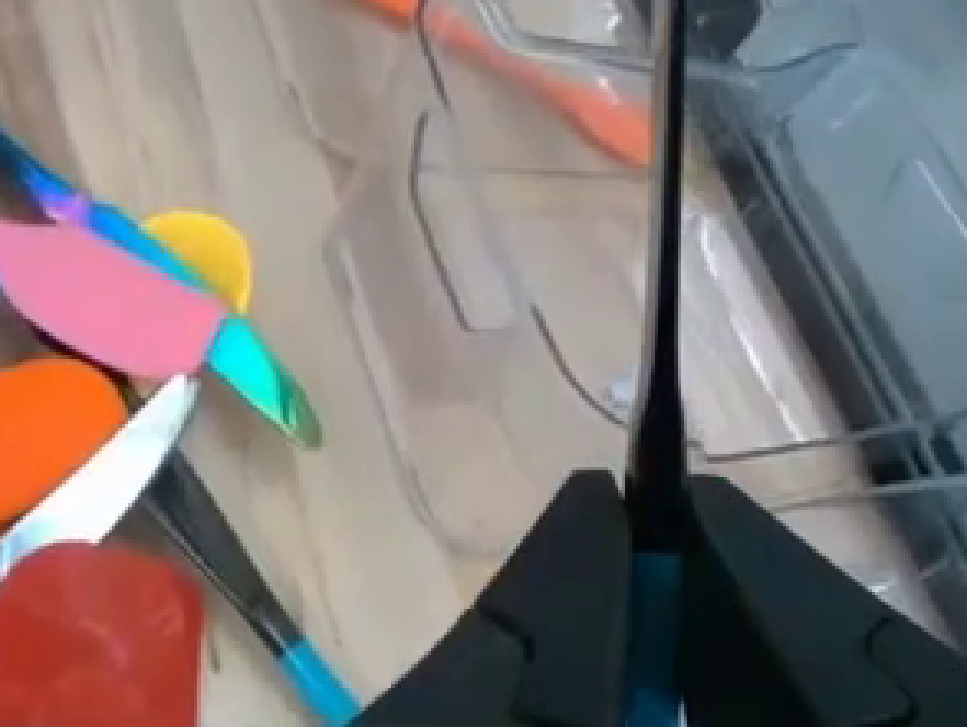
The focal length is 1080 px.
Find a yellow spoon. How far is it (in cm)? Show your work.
Location: (202, 235)
Edges: (170, 211), (250, 284)
Apparent size = sqrt((250 - 170)^2 + (284 - 211)^2) = 108 px
Physical size ≈ 3.6 cm
Distance = focal length * physical size / apparent size = 1080 * 3.6 / 108 = 36.0 cm
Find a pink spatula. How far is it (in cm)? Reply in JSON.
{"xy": [136, 320], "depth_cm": 31.8}
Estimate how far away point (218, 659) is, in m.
0.298
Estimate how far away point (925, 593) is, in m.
0.466
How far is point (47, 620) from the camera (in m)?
0.261
